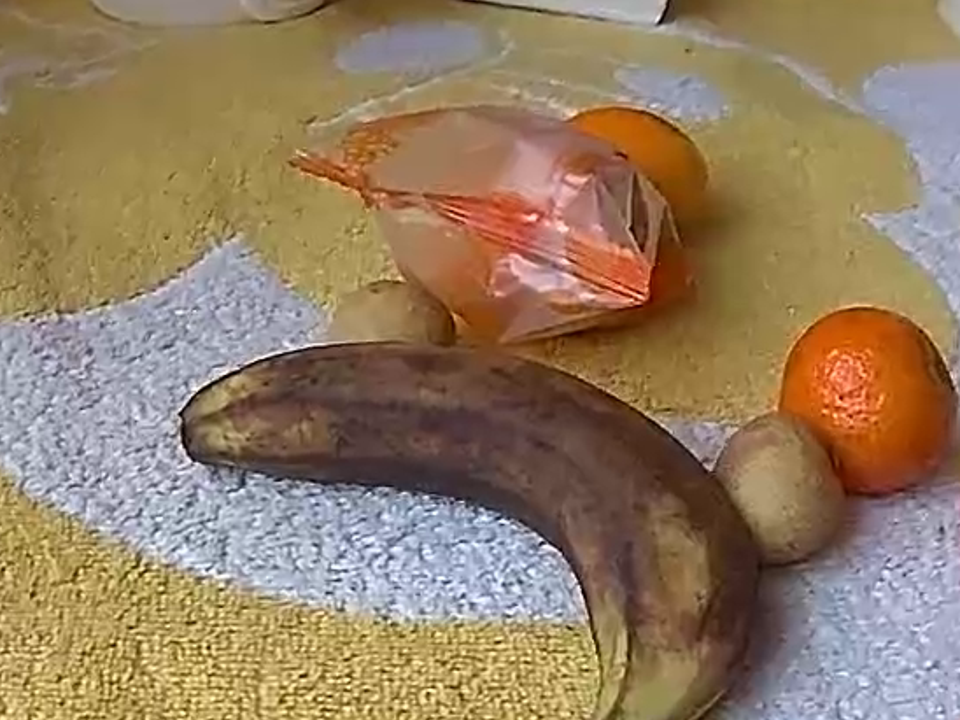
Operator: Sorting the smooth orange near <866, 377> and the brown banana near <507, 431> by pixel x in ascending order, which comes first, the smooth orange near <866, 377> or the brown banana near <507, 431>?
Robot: the brown banana
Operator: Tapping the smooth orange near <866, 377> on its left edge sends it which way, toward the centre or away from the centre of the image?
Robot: away from the centre
